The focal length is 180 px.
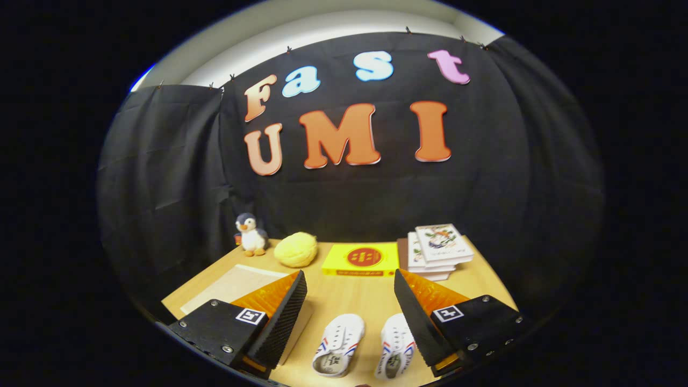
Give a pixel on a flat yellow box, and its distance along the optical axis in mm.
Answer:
(361, 259), 591 mm

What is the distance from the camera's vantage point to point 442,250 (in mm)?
487

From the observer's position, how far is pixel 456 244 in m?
0.506

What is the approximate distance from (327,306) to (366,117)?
2.827 ft

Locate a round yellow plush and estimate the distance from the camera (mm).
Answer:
(295,249), 605 mm

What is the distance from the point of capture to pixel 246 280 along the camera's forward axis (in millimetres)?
375

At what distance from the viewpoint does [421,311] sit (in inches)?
2.97

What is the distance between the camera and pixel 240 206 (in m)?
1.101

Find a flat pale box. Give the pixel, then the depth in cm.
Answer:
(236, 285), 35.1 cm

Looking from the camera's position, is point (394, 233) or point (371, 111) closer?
point (371, 111)

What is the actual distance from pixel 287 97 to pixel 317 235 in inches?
37.09

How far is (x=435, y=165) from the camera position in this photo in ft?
2.398

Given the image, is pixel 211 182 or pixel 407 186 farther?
pixel 211 182

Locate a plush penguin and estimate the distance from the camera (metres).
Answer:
(250, 234), 0.723 metres

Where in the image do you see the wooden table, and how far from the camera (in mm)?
[355, 298], 439 mm

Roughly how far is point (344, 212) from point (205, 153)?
3.620ft

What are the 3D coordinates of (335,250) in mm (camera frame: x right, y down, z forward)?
(-59, 226, 677)

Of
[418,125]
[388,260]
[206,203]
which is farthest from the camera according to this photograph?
[206,203]

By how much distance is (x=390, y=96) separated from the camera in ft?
2.232

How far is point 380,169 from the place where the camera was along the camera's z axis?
800mm

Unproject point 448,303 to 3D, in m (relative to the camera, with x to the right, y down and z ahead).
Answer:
(0.061, 0.073, 0.078)

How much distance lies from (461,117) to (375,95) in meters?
0.428
